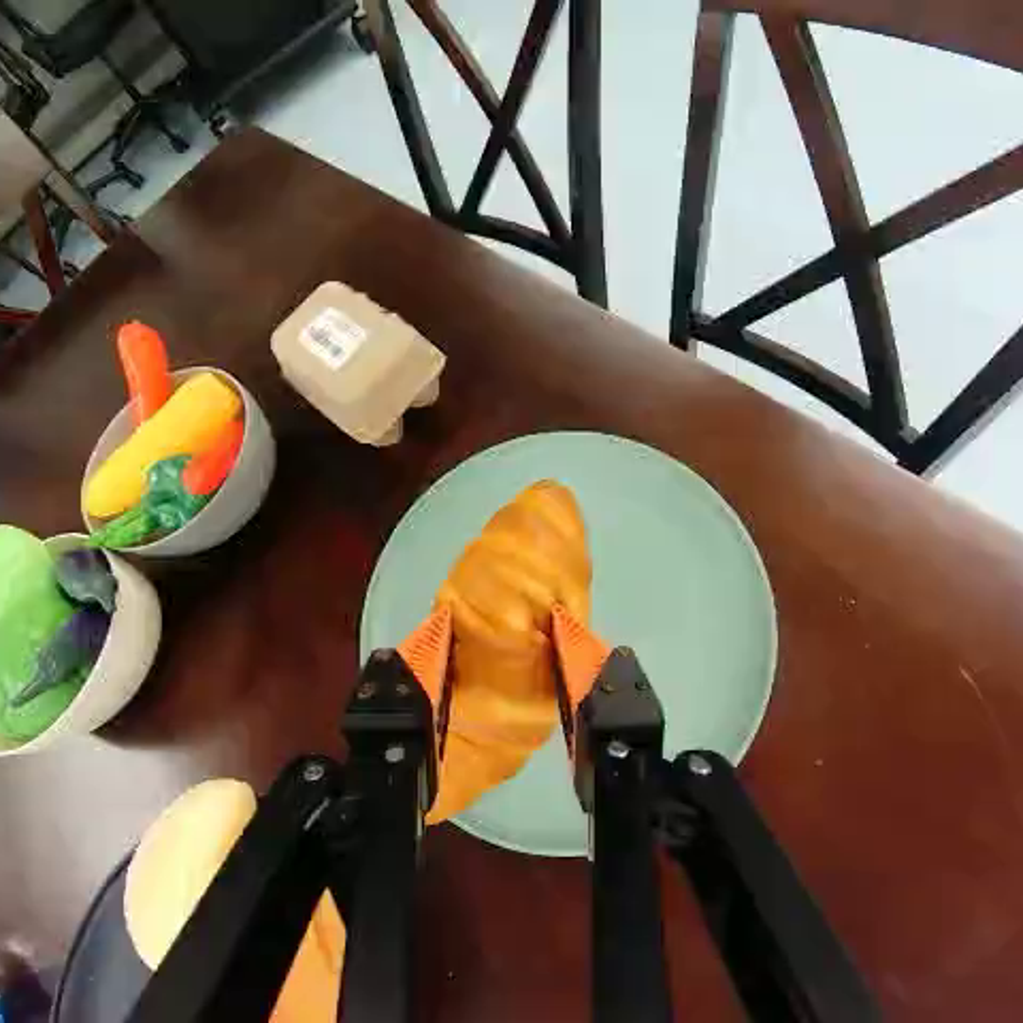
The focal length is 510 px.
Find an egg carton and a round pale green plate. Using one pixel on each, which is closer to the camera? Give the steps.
Egg carton: at (361, 363), depth ≈ 37.5 cm
Round pale green plate: at (700, 565), depth ≈ 30.5 cm
Comparison: 30.5 < 37.5
Closer to the camera: round pale green plate
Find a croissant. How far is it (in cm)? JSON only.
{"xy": [521, 587], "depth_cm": 18.9}
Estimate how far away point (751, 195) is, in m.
1.344
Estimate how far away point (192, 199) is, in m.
0.686
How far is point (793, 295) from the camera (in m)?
0.534
